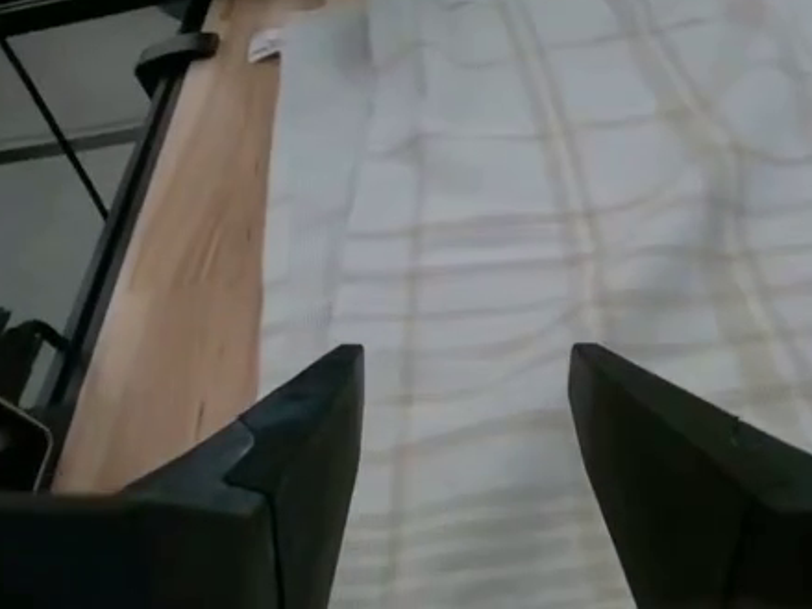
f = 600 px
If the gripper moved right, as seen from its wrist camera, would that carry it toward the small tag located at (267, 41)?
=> No
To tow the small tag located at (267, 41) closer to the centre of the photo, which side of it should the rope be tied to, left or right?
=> Right
